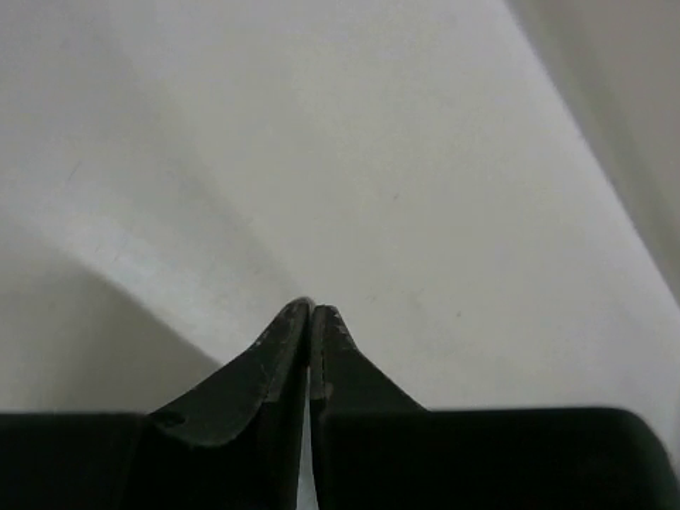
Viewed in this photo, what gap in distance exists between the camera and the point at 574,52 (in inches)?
16.75

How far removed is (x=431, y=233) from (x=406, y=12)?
128 mm

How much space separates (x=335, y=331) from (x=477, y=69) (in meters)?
0.286

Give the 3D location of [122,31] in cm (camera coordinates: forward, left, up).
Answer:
(21.2, 8.5, 8.7)

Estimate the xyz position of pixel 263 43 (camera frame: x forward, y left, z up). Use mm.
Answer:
(253, 35, 98)

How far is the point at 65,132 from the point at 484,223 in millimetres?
259

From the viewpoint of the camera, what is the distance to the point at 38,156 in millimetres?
194

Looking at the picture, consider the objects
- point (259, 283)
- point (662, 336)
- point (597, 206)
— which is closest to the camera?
point (259, 283)

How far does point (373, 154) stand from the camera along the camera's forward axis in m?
0.300

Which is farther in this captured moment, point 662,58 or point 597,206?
point 597,206

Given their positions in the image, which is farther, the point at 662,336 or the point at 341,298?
the point at 662,336

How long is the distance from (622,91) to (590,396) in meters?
0.254

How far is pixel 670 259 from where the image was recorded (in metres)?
0.577

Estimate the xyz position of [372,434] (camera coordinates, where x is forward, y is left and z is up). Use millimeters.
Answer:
(33, -2, -11)

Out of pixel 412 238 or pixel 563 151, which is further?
pixel 563 151

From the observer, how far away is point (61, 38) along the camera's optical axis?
0.650 ft

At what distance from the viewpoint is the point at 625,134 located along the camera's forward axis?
476mm

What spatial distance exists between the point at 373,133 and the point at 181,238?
0.124 metres

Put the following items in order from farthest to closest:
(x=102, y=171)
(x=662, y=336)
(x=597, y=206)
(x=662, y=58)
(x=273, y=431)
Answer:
(x=662, y=336)
(x=597, y=206)
(x=662, y=58)
(x=102, y=171)
(x=273, y=431)

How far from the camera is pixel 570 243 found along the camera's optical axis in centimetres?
44.3

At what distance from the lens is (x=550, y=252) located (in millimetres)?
424

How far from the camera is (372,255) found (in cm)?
30.2

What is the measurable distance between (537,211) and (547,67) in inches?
4.26
